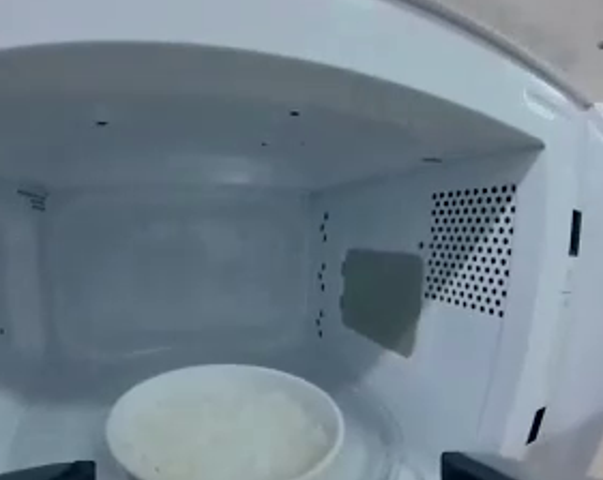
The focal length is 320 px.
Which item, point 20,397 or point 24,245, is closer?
point 20,397

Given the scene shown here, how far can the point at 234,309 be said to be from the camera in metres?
0.349

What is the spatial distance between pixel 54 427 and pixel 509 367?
0.922ft

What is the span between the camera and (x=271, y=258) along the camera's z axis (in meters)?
0.365

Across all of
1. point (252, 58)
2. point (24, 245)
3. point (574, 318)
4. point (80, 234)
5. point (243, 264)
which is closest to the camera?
point (252, 58)

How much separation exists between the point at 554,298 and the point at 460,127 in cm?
9.6

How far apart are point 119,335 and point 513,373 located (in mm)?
335

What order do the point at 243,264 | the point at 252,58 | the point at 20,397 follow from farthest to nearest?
the point at 243,264 > the point at 20,397 > the point at 252,58

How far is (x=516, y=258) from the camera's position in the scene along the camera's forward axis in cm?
14.5

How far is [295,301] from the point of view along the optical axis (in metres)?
0.380

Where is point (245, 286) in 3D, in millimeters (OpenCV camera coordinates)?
(-62, 51, 354)

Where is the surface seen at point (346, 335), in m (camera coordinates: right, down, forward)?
(0.044, 0.090, 0.300)

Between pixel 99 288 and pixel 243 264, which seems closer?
pixel 99 288

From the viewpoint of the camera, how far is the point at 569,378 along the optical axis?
0.490 feet

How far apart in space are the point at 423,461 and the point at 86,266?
330 millimetres

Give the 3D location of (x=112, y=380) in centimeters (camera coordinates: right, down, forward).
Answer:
(-17.0, 12.2, 24.3)

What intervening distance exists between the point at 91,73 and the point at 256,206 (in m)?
0.276

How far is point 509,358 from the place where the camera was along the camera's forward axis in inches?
5.52

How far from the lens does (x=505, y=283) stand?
0.490 feet

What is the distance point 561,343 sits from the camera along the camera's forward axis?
14.6 centimetres

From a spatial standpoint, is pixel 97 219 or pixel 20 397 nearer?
pixel 20 397

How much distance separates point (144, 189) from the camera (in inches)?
11.79

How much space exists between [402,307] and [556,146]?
5.48 inches
